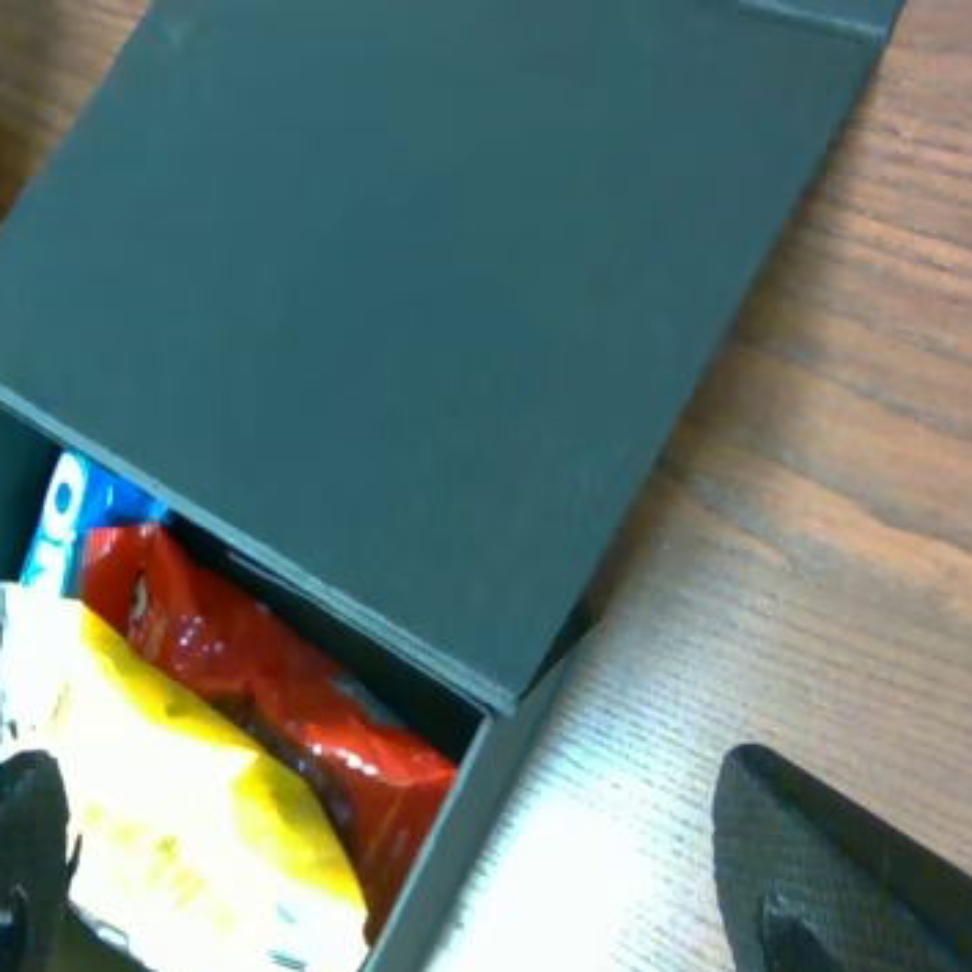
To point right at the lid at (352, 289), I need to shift 8mm to the left and 23mm up.
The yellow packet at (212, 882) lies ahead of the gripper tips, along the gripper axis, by 114mm.
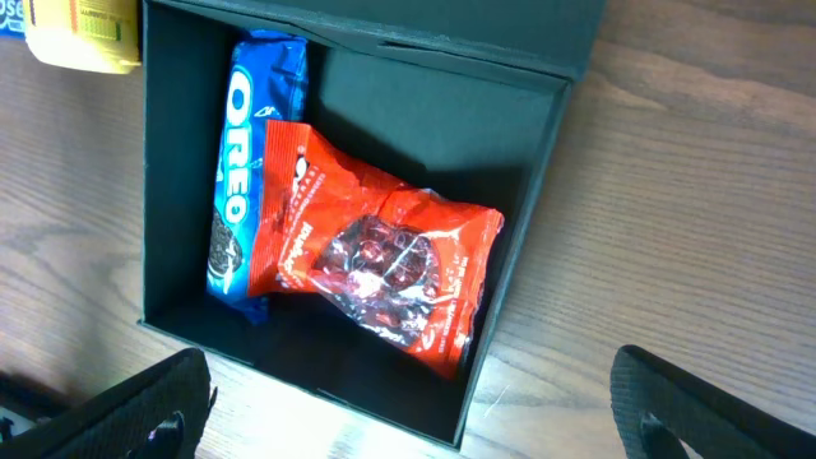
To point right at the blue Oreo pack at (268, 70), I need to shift 76mm to the left and 55mm up.
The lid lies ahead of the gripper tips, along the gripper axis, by 96mm.
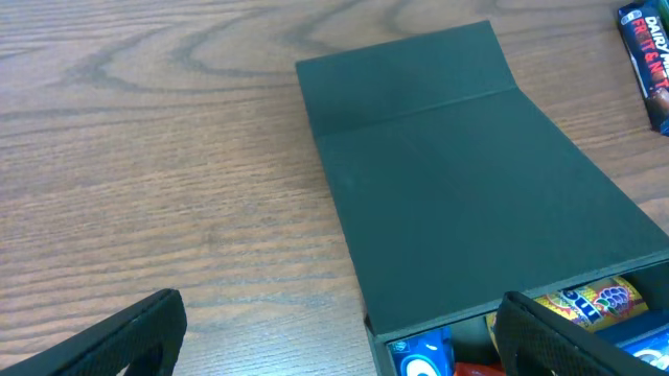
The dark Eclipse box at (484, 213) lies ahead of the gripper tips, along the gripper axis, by 141mm.
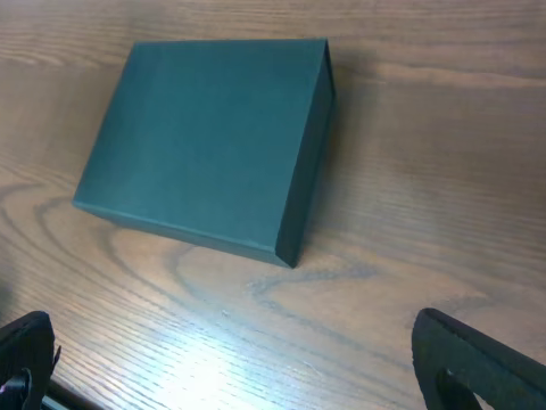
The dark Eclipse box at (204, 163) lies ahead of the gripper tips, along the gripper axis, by 220mm.
